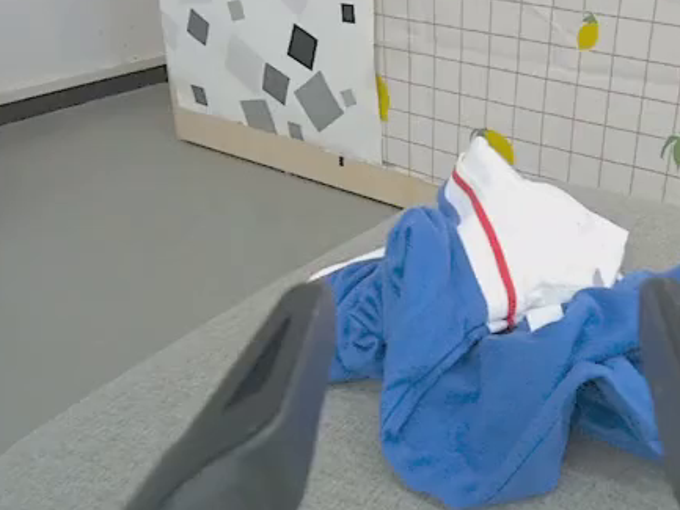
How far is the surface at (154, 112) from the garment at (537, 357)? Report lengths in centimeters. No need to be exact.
189 centimeters
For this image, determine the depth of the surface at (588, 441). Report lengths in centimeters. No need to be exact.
31 centimeters
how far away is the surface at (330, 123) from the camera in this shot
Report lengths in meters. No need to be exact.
1.43 meters
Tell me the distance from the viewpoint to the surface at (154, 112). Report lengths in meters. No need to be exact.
2.06 meters
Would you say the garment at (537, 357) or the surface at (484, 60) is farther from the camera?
The surface at (484, 60)
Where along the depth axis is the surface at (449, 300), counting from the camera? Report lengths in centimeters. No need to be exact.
32 centimeters
